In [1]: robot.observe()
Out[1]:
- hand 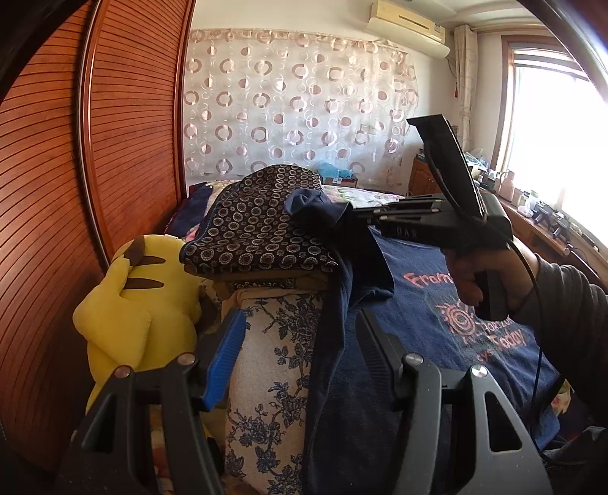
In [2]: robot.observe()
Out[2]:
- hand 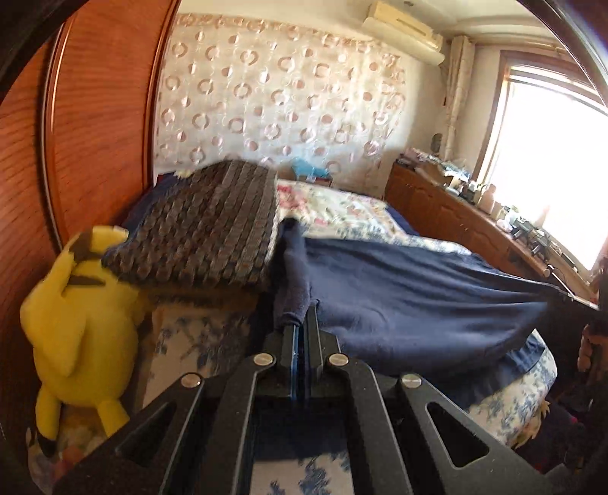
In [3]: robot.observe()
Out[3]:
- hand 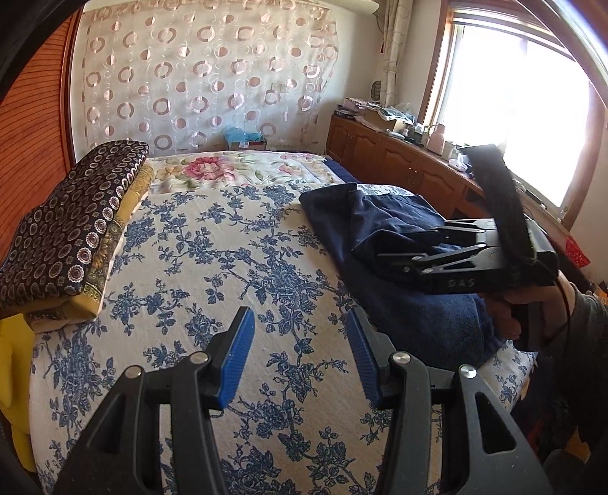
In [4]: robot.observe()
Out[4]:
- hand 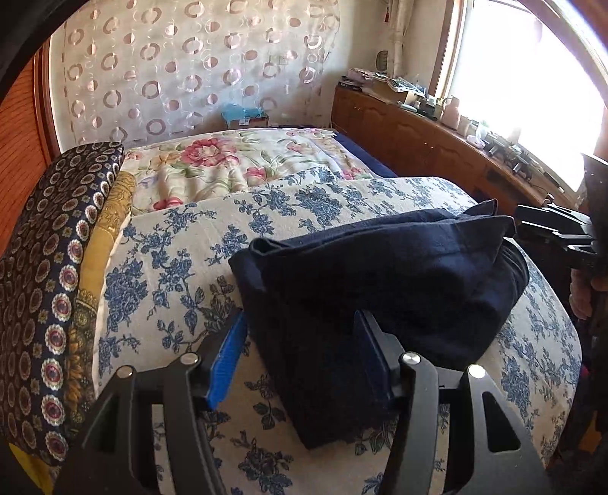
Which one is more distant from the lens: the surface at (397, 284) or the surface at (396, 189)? surface at (396, 189)
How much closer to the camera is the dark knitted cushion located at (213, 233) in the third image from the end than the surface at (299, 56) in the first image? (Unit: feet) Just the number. 4.1
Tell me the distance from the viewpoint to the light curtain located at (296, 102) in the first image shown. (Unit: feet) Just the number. 5.7
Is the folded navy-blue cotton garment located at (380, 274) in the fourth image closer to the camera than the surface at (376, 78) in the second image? Yes
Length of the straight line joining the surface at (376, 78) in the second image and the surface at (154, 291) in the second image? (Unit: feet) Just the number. 7.6
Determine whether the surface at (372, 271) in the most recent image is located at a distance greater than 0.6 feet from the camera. No
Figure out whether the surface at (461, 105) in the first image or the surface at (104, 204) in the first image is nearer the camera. surface at (104, 204) in the first image
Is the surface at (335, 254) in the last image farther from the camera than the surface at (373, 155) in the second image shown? No
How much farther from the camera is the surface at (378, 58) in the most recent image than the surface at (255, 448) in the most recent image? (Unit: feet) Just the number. 4.9
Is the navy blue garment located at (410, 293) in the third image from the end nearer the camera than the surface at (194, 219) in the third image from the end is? No
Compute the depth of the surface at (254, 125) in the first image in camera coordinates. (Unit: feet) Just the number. 5.9
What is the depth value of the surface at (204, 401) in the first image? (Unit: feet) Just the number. 0.2
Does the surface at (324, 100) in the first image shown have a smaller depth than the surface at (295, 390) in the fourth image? No
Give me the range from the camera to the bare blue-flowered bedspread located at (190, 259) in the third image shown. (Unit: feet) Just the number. 0.8
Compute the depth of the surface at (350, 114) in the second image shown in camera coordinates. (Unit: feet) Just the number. 6.0
